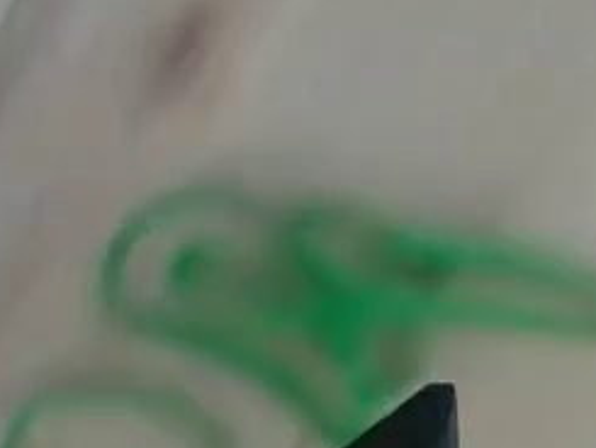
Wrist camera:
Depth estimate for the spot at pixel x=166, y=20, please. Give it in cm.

17.6cm

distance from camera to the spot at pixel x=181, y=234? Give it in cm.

17.7cm

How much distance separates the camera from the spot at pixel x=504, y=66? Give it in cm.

17.7cm

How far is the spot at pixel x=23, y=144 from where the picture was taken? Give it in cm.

17.7cm

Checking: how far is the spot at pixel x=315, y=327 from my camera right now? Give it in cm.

17.6cm

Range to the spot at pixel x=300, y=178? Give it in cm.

17.7cm

